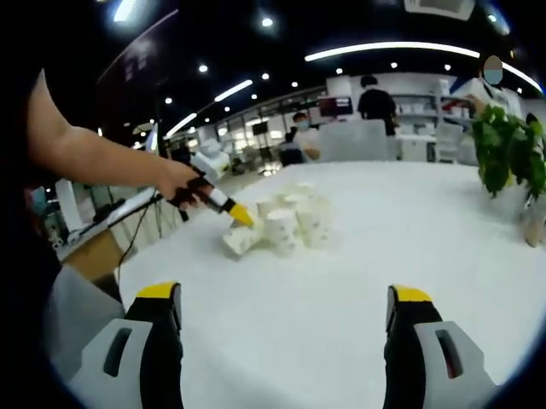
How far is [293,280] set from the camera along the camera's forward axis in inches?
11.00

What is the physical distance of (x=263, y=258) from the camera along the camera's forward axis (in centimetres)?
35.1

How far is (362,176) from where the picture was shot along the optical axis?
0.716 metres

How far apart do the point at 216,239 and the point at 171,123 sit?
6.240m

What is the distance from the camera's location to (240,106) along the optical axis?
512.9 cm

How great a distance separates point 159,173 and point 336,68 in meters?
5.253

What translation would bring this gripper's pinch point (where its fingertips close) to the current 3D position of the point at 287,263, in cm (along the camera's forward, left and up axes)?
(19.5, -0.1, -4.9)

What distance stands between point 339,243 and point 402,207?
231mm

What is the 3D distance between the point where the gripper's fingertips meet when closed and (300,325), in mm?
121

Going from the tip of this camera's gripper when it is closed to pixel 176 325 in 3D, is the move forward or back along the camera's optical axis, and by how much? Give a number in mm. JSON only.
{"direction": "back", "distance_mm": 61}

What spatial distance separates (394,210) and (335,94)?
512.7 cm

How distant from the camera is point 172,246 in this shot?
0.465m

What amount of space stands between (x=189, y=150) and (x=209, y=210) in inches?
218.52

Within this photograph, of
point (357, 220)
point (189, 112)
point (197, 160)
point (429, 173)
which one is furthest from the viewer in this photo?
point (189, 112)

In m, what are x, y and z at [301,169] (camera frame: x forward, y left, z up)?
(1.062, -0.120, 0.222)

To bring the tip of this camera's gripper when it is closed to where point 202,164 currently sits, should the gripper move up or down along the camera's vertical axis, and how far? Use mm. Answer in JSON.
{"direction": "up", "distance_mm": 143}

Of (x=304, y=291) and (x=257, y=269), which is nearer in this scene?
(x=304, y=291)

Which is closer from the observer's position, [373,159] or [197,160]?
[197,160]

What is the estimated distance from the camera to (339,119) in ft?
8.793

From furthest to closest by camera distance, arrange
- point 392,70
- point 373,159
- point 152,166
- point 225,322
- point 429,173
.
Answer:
point 392,70
point 373,159
point 429,173
point 152,166
point 225,322

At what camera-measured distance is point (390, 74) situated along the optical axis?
3.139 metres

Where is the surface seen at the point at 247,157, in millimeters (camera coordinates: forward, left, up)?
(5485, 1060, 1575)

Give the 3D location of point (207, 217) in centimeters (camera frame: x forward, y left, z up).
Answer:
(63.2, 27.4, -3.9)

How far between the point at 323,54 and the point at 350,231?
372.6 cm

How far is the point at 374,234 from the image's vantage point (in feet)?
1.112

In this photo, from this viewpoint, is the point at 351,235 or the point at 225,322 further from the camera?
the point at 351,235

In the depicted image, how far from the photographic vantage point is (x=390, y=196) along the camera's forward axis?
0.485 metres
